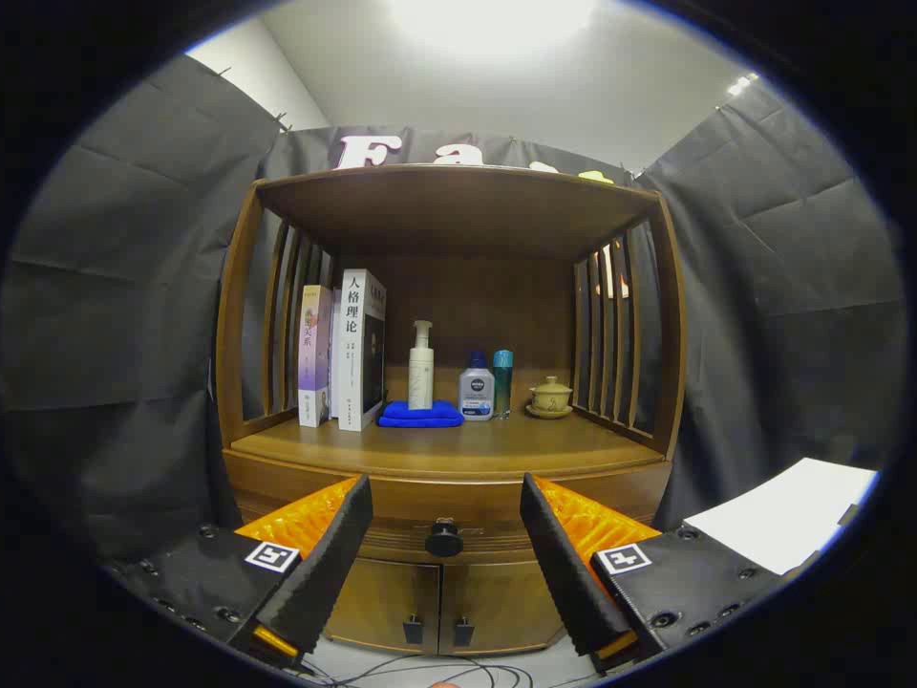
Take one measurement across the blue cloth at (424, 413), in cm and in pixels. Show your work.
Physical size ≈ 12.2 cm
Endpoints: (383, 413), (459, 413)
Size in pixels = 459 - 383 = 76 px
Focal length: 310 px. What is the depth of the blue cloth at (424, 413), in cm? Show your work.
Depth = focal length · physical size / size in pixels = 310 · 12.2 / 76 = 49.8 cm
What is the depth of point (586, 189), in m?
0.33
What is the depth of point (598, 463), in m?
0.31
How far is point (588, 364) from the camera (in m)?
0.56
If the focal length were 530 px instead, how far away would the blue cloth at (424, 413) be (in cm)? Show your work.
Depth = focal length · physical size / size in pixels = 530 · 12.2 / 76 = 85.1 cm
